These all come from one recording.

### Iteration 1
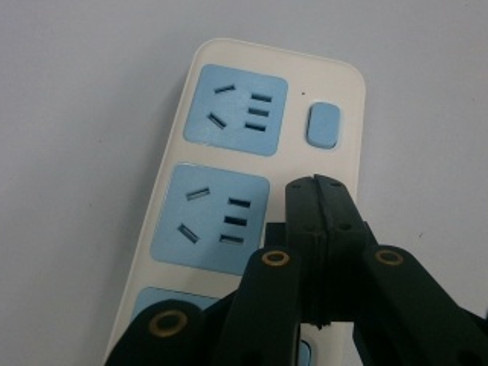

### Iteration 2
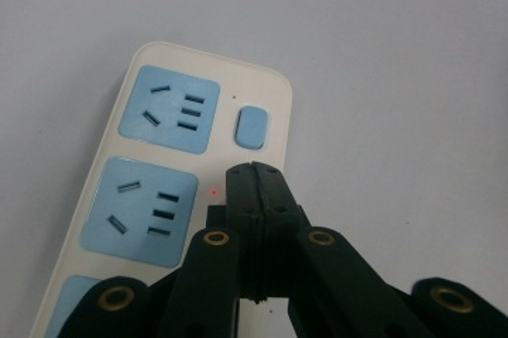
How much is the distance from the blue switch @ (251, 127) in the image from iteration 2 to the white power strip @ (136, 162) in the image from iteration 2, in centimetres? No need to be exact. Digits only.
5
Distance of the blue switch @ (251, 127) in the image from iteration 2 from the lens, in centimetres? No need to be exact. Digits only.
13
